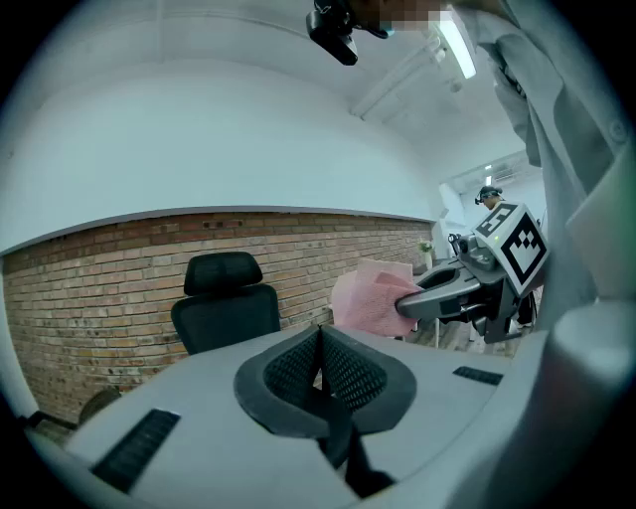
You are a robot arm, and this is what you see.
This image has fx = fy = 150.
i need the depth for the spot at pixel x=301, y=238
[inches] 47.3
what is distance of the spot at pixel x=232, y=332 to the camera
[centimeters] 68.8
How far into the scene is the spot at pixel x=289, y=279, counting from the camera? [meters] 1.063
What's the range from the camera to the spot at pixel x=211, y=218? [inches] 33.7
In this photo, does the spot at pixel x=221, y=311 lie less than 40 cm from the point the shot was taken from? no
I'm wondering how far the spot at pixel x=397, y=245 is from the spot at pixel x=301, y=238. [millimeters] 1524
